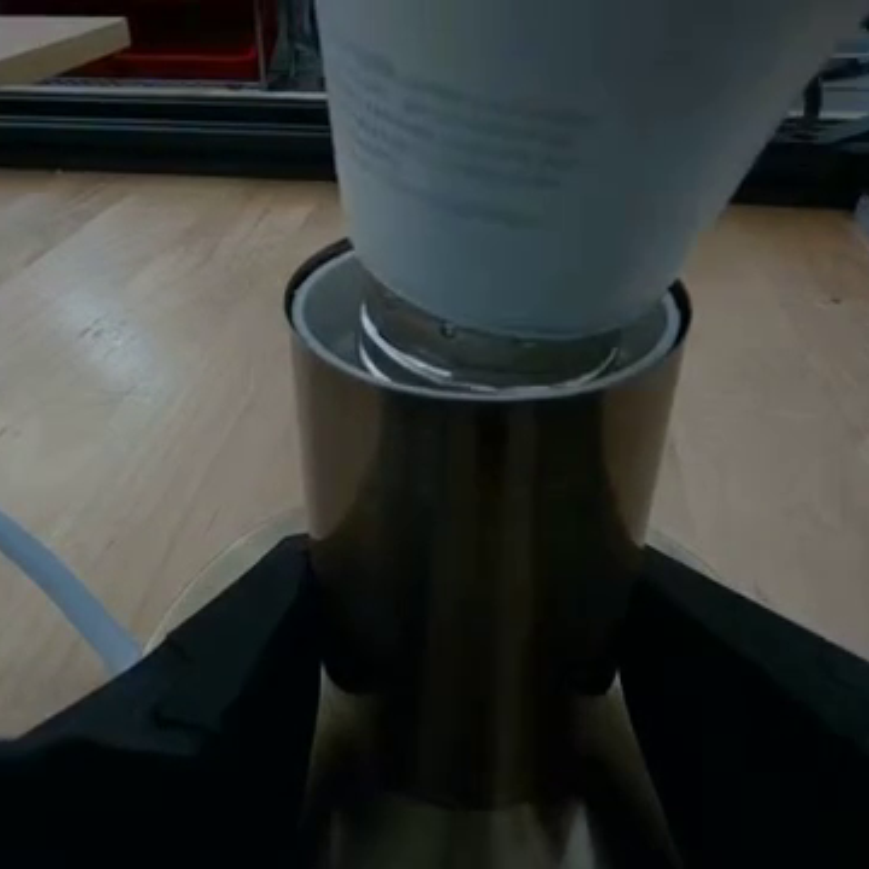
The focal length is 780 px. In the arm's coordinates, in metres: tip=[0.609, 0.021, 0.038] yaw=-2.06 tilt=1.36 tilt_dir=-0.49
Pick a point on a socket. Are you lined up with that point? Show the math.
Socket: at (483, 544)
Where the gripper would land if lowered vertically: (459, 725)
Error right in the picture ~ -0.002 m
Error up in the picture ~ -0.024 m, ignoring height (the point only appears above the landing spot because of the viewpoint)
Picture right, in the arm's axes = (cos(yaw), sin(yaw)) = (cos(-2.06), sin(-2.06)) = (-0.470, -0.883)
Picture up, in the arm's axes = (-sin(yaw), cos(yaw)) = (0.883, -0.470)
Move = error right * picture right + error up * picture up = -0.002 * (-0.470, -0.883) + (-0.024) * (0.883, -0.470) = (-0.020, 0.013) m
Target = tip + move = (0.609, 0.021) + (-0.020, 0.013) = (0.589, 0.034) m
Length of the move = sqrt((-0.020)**2 + 0.013**2) = 0.024 m
Lined up (within 0.02 m)? 0.024 >= 0.02, so no
